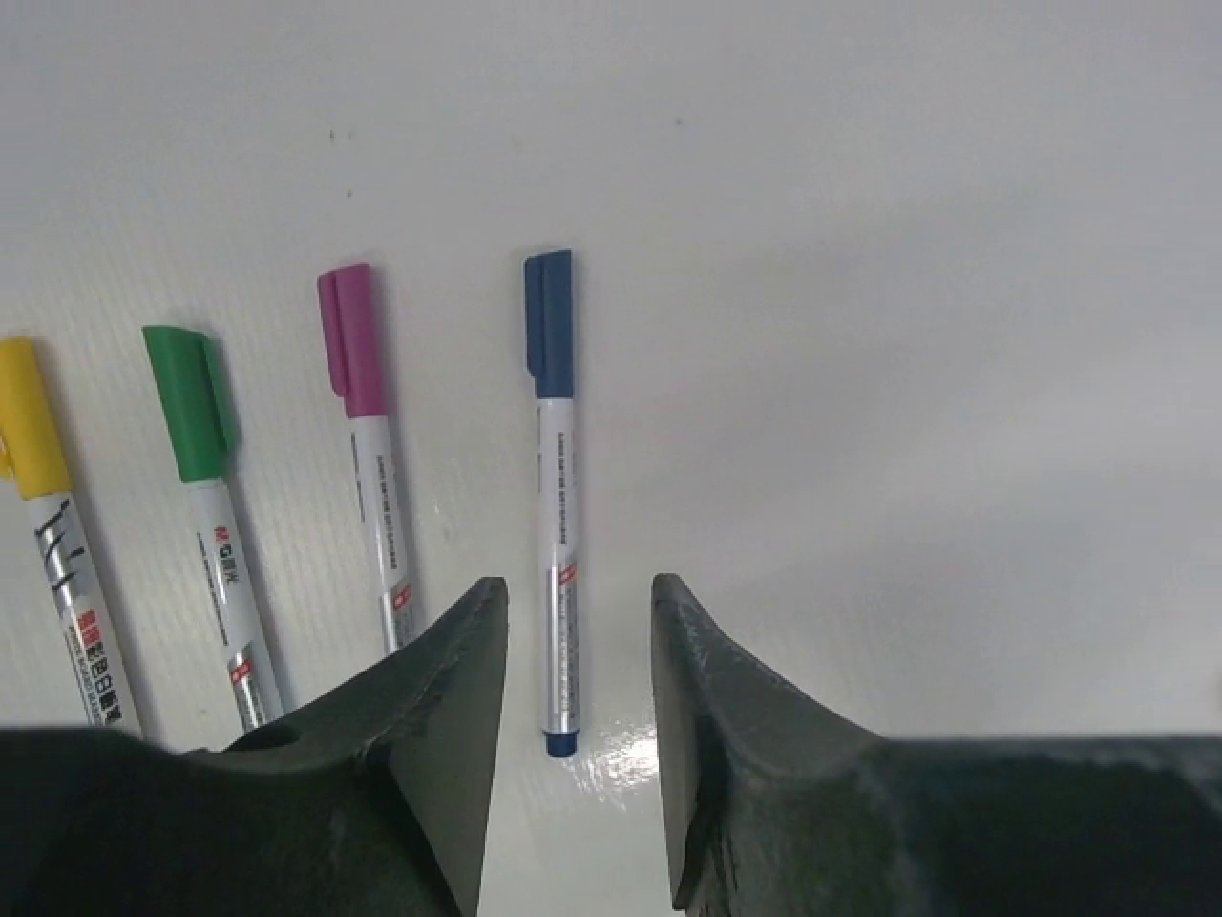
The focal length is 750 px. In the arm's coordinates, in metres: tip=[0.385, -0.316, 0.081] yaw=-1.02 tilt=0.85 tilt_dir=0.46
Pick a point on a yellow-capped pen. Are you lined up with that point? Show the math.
Yellow-capped pen: pixel (58, 556)
Where the gripper would land if it went straight down: (567, 556)
Gap right in the image ≈ -0.132 m
Gap up in the image ≈ 0.001 m
Image right, in the arm's axes = (cos(yaw), sin(yaw)) = (cos(-1.02), sin(-1.02)) = (0.523, -0.852)
Image up, in the arm's axes = (-sin(yaw), cos(yaw)) = (0.852, 0.523)
Move = gap right × image right + gap up × image up = -0.132 × (0.523, -0.852) + 0.001 × (0.852, 0.523) = (-0.068, 0.113) m
New position = tip + move = (0.385, -0.316) + (-0.068, 0.113) = (0.317, -0.203) m
Distance to move = √((-0.068)² + 0.113²) = 0.132 m
Lined up (within 0.02 m)? 0.132 ≥ 0.02, so no
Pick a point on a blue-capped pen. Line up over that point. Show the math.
Blue-capped pen: pixel (558, 497)
Where the gripper would land if it went straight down: (567, 556)
Gap right in the image ≈ -0.003 m
Gap up in the image ≈ 0.017 m
Image right, in the arm's axes = (cos(yaw), sin(yaw)) = (cos(-1.02), sin(-1.02)) = (0.523, -0.852)
Image up, in the arm's axes = (-sin(yaw), cos(yaw)) = (0.852, 0.523)
Move = gap right × image right + gap up × image up = -0.003 × (0.523, -0.852) + 0.017 × (0.852, 0.523) = (0.013, 0.011) m
New position = tip + move = (0.385, -0.316) + (0.013, 0.011) = (0.398, -0.305) m
Distance to move = √(0.013² + 0.011²) = 0.017 m
Lined up before the move (within 0.02 m)? 0.017 < 0.02, so yes
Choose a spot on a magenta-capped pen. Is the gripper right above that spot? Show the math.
Magenta-capped pen: pixel (367, 451)
Where the gripper would land if it went straight down: (567, 556)
Gap right in the image ≈ -0.054 m
Gap up in the image ≈ 0.029 m
Image right, in the arm's axes = (cos(yaw), sin(yaw)) = (cos(-1.02), sin(-1.02)) = (0.523, -0.852)
Image up, in the arm's axes = (-sin(yaw), cos(yaw)) = (0.852, 0.523)
Move = gap right × image right + gap up × image up = -0.054 × (0.523, -0.852) + 0.029 × (0.852, 0.523) = (-0.004, 0.061) m
New position = tip + move = (0.385, -0.316) + (-0.004, 0.061) = (0.381, -0.255) m
Distance to move = √((-0.004)² + 0.061²) = 0.061 m
Lined up (within 0.02 m)? 0.061 ≥ 0.02, so no
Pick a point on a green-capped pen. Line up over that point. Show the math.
Green-capped pen: pixel (210, 507)
Where the gripper would land if it went straight down: (567, 556)
Gap right in the image ≈ -0.093 m
Gap up in the image ≈ 0.014 m
Image right, in the arm's axes = (cos(yaw), sin(yaw)) = (cos(-1.02), sin(-1.02)) = (0.523, -0.852)
Image up, in the arm's axes = (-sin(yaw), cos(yaw)) = (0.852, 0.523)
Move = gap right × image right + gap up × image up = -0.093 × (0.523, -0.852) + 0.014 × (0.852, 0.523) = (-0.037, 0.087) m
New position = tip + move = (0.385, -0.316) + (-0.037, 0.087) = (0.348, -0.229) m
Distance to move = √((-0.037)² + 0.087²) = 0.095 m
Lined up before the move (within 0.02 m)? 0.095 ≥ 0.02, so no
